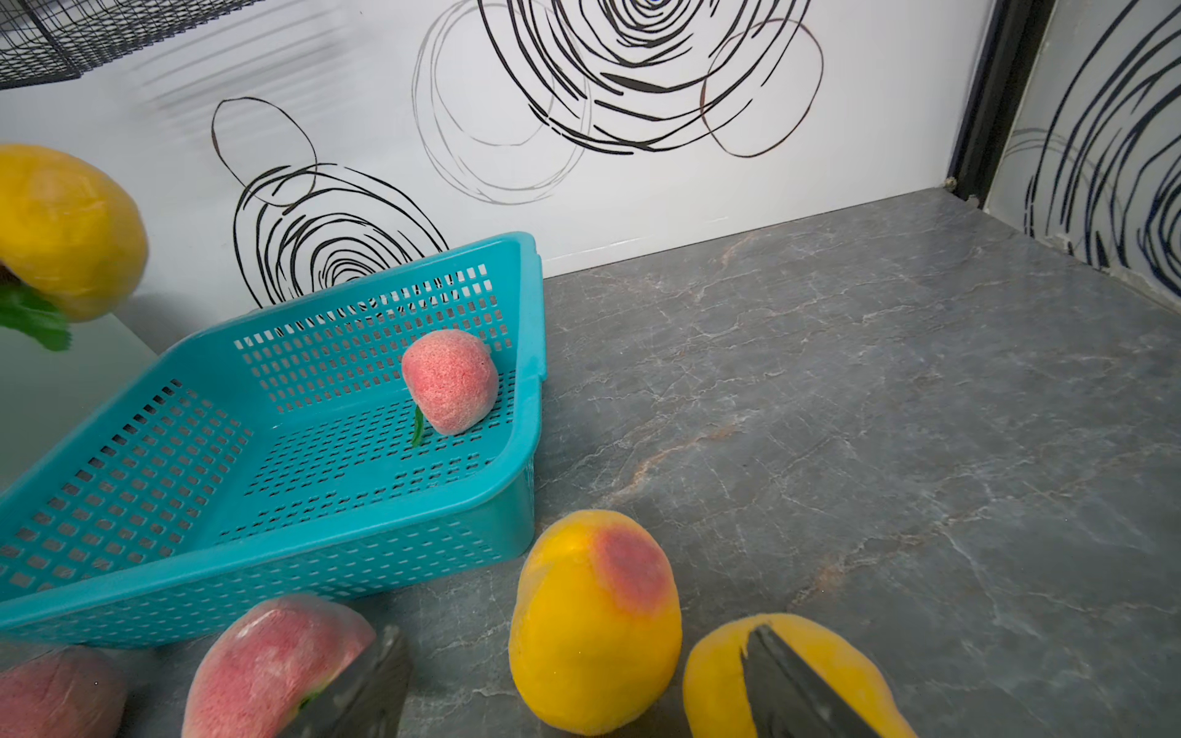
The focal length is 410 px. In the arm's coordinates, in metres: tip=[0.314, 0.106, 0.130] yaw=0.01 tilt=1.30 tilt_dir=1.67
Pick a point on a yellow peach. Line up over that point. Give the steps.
Yellow peach: pixel (596, 616)
Spot straight below the gripper: (649, 691)
Offset right in the picture ≈ -0.014 m
Offset up in the picture ≈ 0.018 m
Picture right, in the arm's axes = (cos(yaw), sin(yaw)) = (cos(0.01), sin(0.01)) = (1.000, 0.010)
Picture up, in the arm's axes = (-sin(yaw), cos(yaw)) = (-0.010, 1.000)
Move = offset right · picture right + offset up · picture up = -0.014 · (1.000, 0.010) + 0.018 · (-0.010, 1.000) = (-0.014, 0.018) m
Target = tip + move = (0.314, 0.106) + (-0.014, 0.018) = (0.300, 0.124) m
Distance to move = √((-0.014)² + 0.018²) = 0.023 m
Lined up to begin with (within 0.02 m)? 0.023 ≥ 0.02, so no
